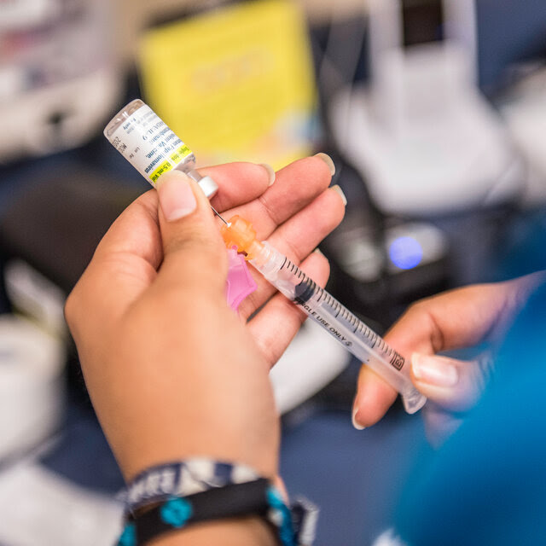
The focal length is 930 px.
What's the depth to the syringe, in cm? about 32.4 centimeters
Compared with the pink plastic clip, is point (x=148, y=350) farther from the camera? no
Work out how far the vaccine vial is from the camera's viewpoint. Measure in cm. about 28.8 centimeters
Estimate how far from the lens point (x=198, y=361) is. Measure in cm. about 25.7 centimeters
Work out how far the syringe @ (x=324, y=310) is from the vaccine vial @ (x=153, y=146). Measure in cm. about 8.4 centimeters
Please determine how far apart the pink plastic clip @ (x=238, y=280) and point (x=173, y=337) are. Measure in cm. about 5.7 centimeters
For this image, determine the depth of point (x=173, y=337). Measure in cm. about 25.8 centimeters
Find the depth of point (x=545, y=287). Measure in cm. about 25.2 centimeters
